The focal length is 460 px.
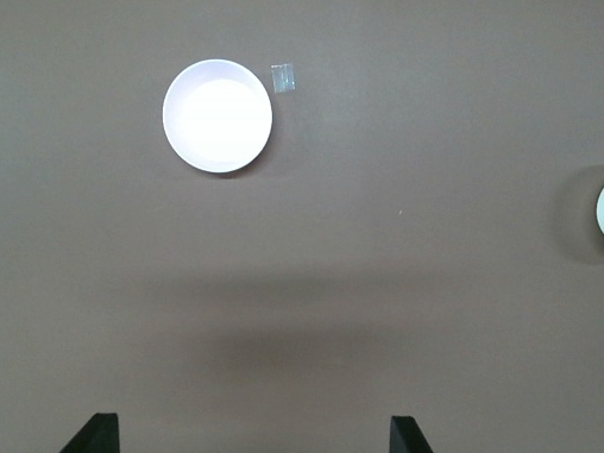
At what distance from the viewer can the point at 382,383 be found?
0.58m

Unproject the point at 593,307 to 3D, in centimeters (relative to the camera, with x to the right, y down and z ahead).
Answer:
(35.9, 10.0, 57.0)

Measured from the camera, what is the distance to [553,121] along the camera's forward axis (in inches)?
21.47

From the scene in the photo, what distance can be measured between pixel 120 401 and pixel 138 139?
0.34m

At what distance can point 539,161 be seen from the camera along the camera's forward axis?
550 millimetres

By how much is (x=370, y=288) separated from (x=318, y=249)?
81mm

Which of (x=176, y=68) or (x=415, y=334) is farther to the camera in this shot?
(x=415, y=334)

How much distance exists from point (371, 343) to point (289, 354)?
0.10 meters

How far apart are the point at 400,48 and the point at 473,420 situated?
46.7 centimetres

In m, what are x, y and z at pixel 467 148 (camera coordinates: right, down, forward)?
(0.193, -0.091, 0.548)

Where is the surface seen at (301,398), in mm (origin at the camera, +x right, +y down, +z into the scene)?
(-1, 222, 581)

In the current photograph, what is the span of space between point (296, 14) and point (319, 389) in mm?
451

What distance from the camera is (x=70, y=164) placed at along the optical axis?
1.800 feet

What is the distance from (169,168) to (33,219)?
7.20 inches

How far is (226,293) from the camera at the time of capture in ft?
1.86

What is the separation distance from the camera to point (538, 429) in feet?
1.93

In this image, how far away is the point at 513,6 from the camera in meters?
0.53

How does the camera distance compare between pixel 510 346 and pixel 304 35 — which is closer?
pixel 304 35

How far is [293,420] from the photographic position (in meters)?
0.58

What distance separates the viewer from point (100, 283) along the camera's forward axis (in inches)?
22.25

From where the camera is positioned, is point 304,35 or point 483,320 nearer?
point 304,35
